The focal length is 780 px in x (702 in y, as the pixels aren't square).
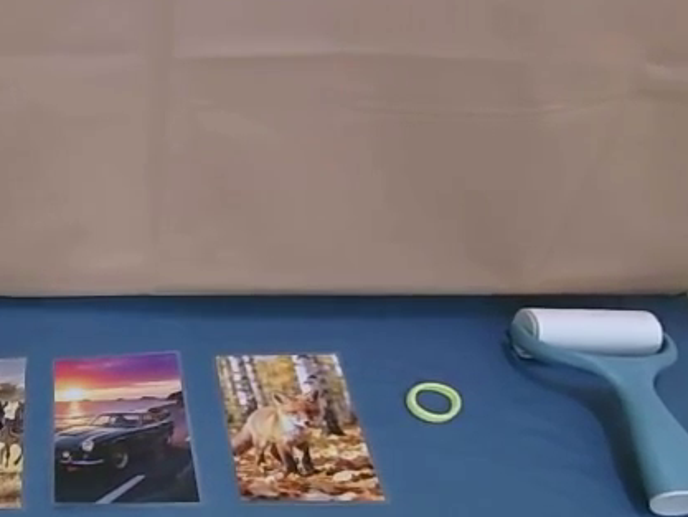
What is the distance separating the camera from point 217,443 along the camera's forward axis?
1.941 ft

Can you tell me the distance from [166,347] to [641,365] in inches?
14.77

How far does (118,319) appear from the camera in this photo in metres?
0.672

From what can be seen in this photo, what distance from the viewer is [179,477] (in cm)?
55.8

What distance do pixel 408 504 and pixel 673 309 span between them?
38.9cm

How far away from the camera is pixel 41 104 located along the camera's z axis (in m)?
0.514

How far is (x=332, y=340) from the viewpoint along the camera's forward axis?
71.7 centimetres

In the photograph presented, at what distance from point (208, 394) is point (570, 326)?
1.008 ft

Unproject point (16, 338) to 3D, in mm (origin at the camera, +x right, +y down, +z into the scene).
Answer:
(-275, 74, 629)

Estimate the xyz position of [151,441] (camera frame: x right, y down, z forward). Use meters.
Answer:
(-0.141, 0.154, 0.579)

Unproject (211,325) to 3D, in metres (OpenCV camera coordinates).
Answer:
(-0.114, 0.065, 0.695)

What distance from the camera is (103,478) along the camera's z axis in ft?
1.759

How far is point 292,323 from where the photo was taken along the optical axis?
0.725m

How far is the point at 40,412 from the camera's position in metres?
0.570

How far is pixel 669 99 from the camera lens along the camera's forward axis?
0.627 m
